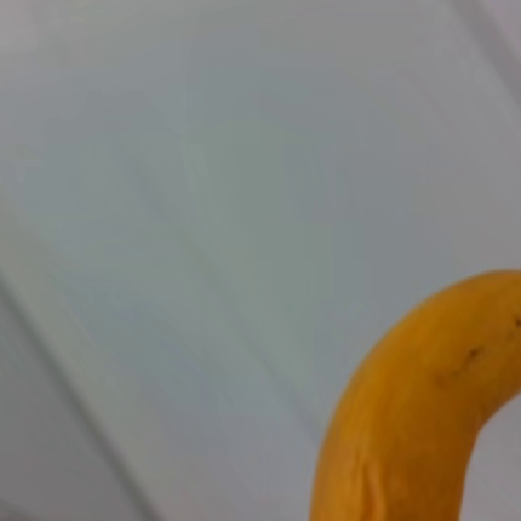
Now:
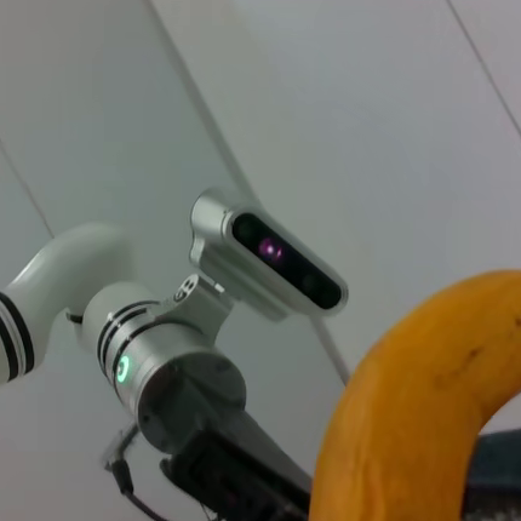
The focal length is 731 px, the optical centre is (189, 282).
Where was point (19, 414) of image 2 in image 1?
out of view
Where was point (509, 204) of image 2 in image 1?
[237, 401]
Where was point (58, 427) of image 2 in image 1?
out of view
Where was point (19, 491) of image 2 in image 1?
out of view
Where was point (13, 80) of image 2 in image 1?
out of view
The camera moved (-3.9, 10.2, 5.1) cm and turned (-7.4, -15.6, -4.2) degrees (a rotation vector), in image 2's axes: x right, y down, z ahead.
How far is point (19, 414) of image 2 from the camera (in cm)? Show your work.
In image 1: out of view, so can't triangulate
Estimated depth ≈ 134.1 cm
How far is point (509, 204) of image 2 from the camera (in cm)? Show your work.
In image 1: (237, 401)
Lens distortion: small
Without the rotation = (237, 401) rotated by (7.4, 15.6, 4.2) degrees = (438, 320)
Shift in y = 320 - 204 = 116 px
Pixels from centre = 320 - 282 = 38 px
Depth = (focal length * move down - pixels from centre * move ahead) / shift = (731 * 10.2 - 38 * 5.1) / 116 = (7456.2 - 193.8) / 116 = 7262.4 / 116 = 62.6 cm
